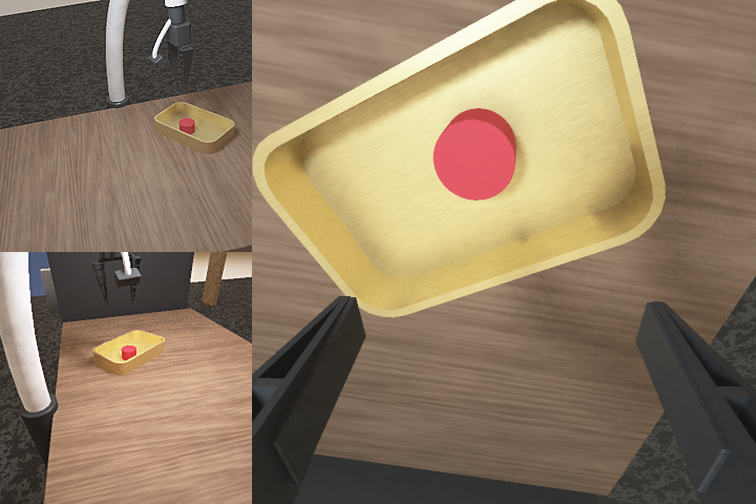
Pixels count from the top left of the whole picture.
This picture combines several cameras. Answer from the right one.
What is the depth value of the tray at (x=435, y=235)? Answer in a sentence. The distance between the lens and the tray at (x=435, y=235) is 0.296 metres.
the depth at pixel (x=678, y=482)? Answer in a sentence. Relative to the camera, pixel (x=678, y=482) sits at a depth of 1.747 metres.
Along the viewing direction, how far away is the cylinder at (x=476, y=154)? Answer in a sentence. By my estimate, the cylinder at (x=476, y=154) is 0.223 metres from the camera.
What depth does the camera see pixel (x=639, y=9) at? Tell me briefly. Measured from the camera, pixel (x=639, y=9) is 0.211 metres away.
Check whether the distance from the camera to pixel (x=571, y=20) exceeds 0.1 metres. yes
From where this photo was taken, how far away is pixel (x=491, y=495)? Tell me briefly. By my estimate, pixel (x=491, y=495) is 0.552 metres from the camera.
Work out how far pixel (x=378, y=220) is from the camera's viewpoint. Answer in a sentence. Relative to the camera, pixel (x=378, y=220) sits at a depth of 0.291 metres.
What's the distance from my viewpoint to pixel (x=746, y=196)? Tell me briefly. The picture puts pixel (x=746, y=196) at a depth of 0.269 metres.
